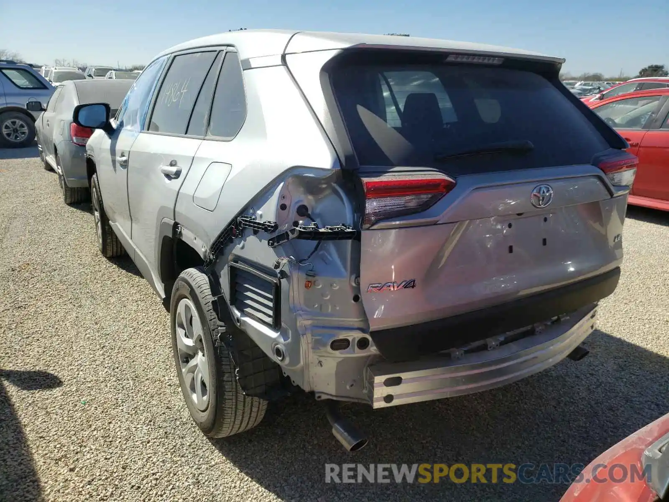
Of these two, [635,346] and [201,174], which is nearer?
[201,174]

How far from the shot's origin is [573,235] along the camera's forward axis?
2.38m

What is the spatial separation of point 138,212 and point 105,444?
151 cm

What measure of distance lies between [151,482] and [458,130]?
208 cm

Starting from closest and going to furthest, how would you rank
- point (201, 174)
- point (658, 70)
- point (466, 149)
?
point (466, 149) → point (201, 174) → point (658, 70)

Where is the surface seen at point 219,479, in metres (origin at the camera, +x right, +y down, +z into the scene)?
(-0.53, 1.05, 2.43)

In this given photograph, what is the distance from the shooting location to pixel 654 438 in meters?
1.41

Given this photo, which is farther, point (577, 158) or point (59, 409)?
point (59, 409)

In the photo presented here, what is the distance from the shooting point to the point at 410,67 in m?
2.29

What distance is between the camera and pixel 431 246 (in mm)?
1956

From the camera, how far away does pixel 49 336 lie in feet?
12.1

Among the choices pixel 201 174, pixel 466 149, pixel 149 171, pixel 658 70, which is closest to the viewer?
pixel 466 149

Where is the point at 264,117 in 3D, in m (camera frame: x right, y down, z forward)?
(-0.29, -0.56, 2.22)

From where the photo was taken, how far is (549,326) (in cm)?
244

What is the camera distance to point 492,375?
2166 millimetres

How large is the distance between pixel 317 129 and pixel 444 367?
104cm

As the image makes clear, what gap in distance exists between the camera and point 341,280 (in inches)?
73.8

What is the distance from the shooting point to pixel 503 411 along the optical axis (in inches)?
116

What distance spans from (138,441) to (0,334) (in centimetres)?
175

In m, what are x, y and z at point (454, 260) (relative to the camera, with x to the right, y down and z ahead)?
(0.46, 0.04, 2.04)

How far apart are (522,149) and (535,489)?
5.05 feet

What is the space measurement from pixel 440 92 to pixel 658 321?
9.53 ft

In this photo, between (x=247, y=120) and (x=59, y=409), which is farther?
(x=59, y=409)
